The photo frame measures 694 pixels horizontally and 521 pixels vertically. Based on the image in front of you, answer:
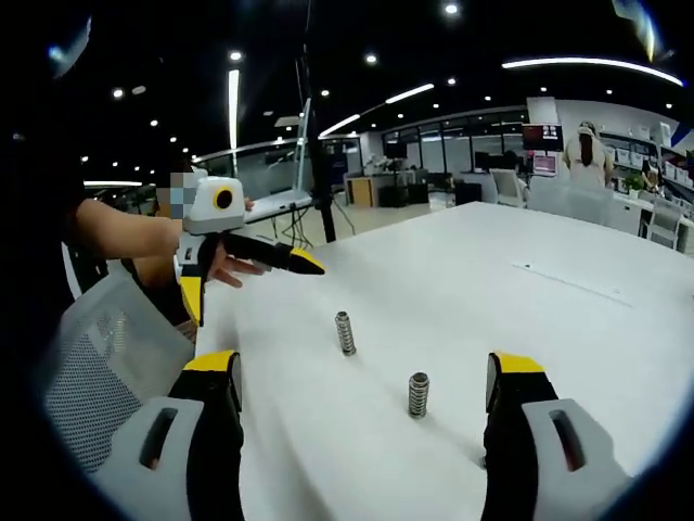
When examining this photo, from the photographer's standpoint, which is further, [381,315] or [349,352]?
[381,315]

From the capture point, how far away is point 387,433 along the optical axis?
6.06 inches

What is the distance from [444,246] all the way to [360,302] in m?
0.290

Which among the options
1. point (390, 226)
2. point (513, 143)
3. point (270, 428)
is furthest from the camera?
point (513, 143)

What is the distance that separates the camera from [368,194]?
5.488 metres

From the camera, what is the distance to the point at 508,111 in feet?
12.511

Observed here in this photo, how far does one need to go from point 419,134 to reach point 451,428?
21.630 feet

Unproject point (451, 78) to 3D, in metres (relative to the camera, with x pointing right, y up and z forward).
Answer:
(1.998, 3.727, 3.431)

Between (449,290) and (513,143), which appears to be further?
(513,143)

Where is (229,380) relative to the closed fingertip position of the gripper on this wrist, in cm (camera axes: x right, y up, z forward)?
(-7.6, -0.8, -2.3)

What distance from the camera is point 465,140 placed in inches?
192.74

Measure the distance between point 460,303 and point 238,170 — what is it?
630.4cm

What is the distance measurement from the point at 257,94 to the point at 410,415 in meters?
5.025

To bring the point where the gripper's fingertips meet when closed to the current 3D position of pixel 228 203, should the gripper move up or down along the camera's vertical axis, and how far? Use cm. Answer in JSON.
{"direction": "up", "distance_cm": 12.3}

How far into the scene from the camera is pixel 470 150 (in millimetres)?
4926

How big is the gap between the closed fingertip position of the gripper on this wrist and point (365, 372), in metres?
0.121

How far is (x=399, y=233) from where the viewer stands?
2.255ft

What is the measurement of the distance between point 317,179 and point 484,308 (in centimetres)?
60.2

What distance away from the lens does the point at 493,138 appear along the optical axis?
14.429ft

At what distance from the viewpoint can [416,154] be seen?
18.687 ft

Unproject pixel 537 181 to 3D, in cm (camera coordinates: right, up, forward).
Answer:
(86.3, 35.8, 80.3)

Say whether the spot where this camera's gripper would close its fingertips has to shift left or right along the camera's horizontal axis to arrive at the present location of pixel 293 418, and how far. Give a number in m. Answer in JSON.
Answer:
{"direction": "left", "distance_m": 0.065}

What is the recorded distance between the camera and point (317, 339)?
292 millimetres

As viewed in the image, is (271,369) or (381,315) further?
(381,315)

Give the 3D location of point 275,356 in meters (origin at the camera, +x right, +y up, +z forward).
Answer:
(-0.103, -0.128, 0.265)

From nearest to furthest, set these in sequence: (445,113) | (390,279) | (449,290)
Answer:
1. (449,290)
2. (390,279)
3. (445,113)

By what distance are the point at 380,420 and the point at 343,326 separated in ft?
0.365
